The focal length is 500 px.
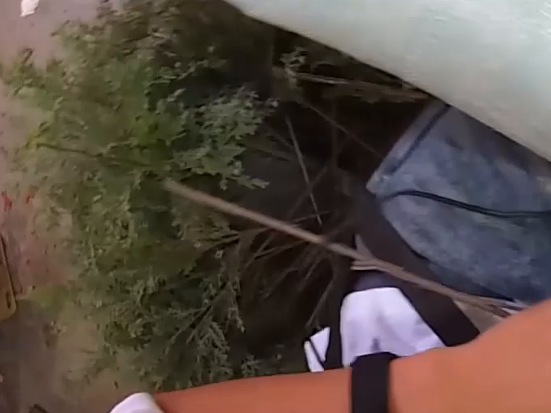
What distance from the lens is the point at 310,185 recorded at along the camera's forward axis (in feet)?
2.499

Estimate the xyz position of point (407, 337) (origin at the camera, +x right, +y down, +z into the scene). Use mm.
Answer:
(91, 92, 332)

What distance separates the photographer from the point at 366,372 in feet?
0.878

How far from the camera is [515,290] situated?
0.301 meters

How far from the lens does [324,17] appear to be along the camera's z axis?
23.6 cm

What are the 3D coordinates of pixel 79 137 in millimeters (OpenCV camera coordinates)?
(-224, -81, 535)

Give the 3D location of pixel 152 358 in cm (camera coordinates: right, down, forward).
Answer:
(-19.4, 22.5, 72.8)

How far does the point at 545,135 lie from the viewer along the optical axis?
231mm

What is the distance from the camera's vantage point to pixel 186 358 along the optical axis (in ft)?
2.536

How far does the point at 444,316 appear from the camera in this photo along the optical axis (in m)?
0.317

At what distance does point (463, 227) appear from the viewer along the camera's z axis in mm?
337

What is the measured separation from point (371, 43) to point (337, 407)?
0.638 ft

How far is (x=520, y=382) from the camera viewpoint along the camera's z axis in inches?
8.65
